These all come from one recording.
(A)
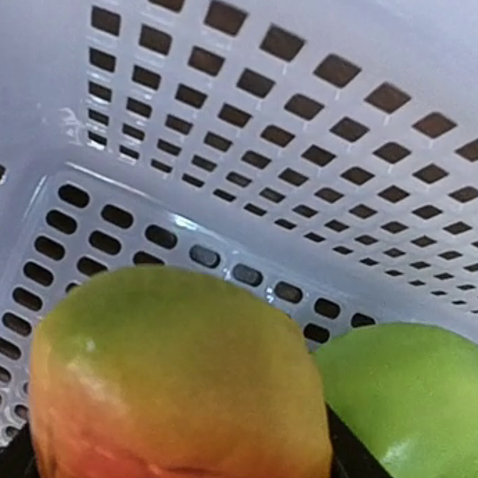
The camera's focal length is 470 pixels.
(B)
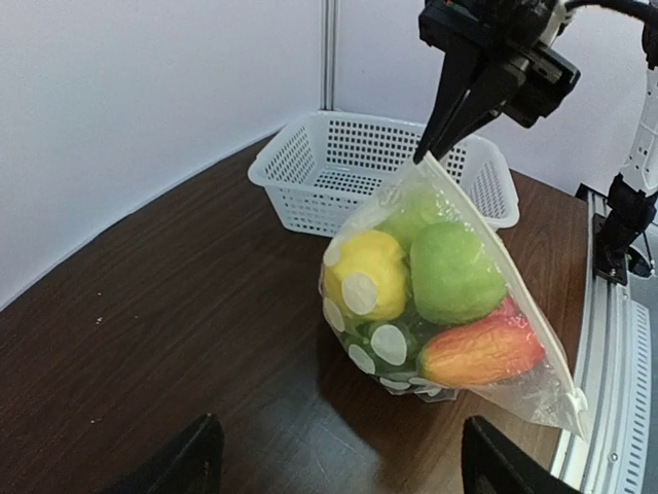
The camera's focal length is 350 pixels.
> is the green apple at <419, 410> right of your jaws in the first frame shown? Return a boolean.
True
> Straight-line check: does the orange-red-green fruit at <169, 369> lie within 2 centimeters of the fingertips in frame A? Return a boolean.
False
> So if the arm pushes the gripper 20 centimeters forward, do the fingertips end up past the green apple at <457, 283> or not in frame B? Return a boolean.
True
